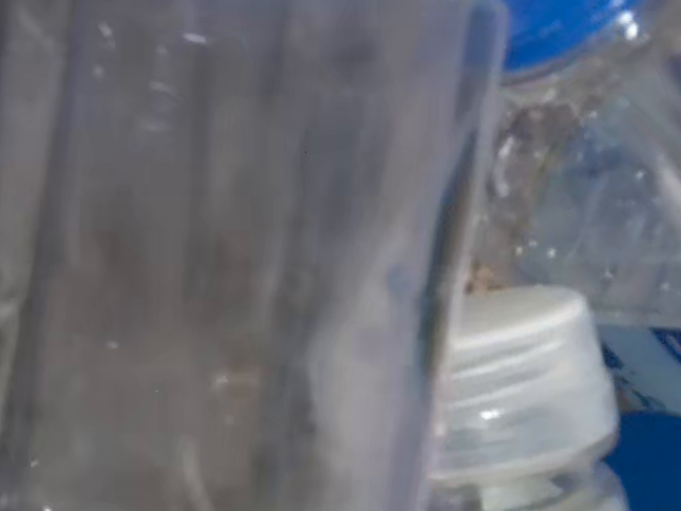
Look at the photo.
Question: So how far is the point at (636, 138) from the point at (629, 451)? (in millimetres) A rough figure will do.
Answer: 53

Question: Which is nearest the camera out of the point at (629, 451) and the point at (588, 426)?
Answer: point at (588, 426)

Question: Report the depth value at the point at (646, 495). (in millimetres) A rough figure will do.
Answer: 135

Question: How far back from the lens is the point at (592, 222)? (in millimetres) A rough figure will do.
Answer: 128

